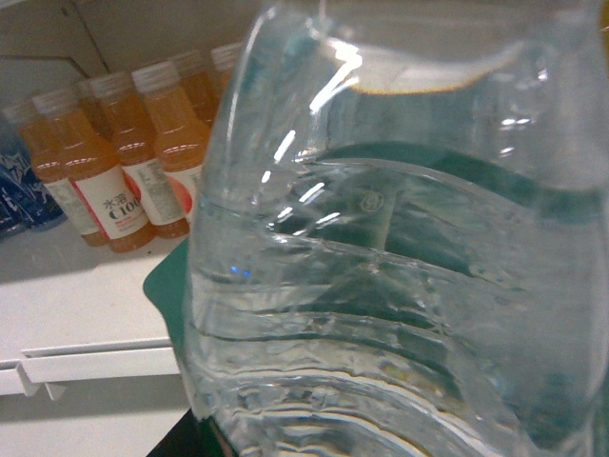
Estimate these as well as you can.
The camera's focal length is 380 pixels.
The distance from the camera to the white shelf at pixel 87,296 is 42.0 cm.
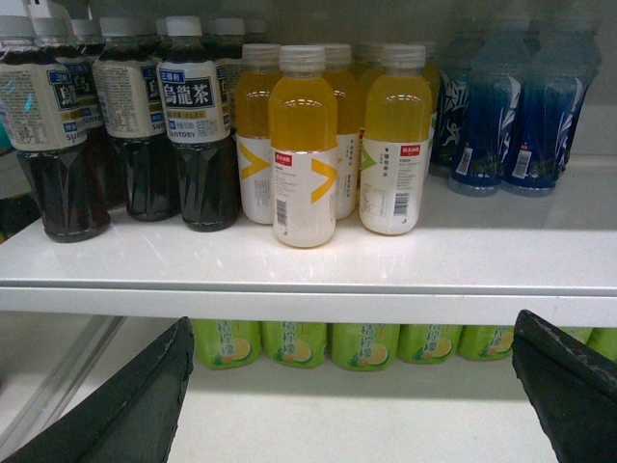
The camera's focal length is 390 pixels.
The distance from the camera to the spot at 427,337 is 56.2 cm.
